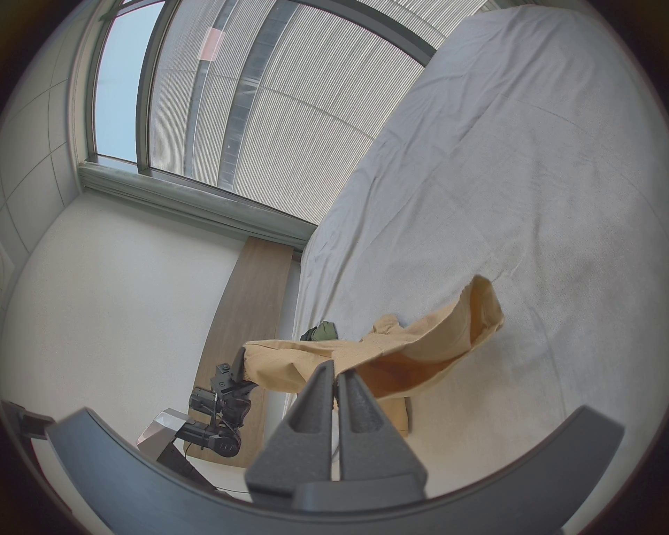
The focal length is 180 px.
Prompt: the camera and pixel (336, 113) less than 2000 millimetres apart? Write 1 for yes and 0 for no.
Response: 1

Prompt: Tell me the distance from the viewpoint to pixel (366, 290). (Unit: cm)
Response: Approximately 51.1 centimetres.

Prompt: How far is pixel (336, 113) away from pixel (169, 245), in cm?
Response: Looks like 148.7 centimetres.

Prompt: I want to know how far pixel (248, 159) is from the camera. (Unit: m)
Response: 1.074 metres or so.

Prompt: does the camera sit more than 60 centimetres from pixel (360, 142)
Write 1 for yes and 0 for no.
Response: 1

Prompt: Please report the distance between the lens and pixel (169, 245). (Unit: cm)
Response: Somewhere near 108.2 centimetres.

